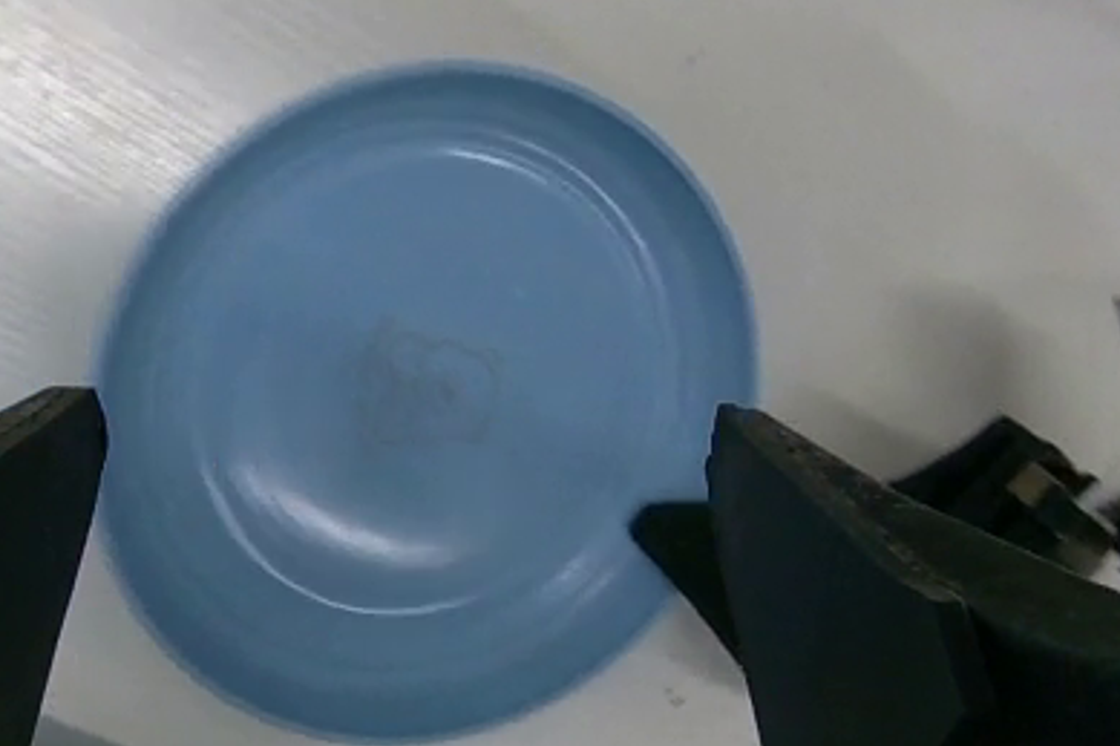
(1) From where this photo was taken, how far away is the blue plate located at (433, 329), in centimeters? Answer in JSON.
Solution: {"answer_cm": 34.3}
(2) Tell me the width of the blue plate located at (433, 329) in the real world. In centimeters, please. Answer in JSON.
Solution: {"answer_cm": 16.8}
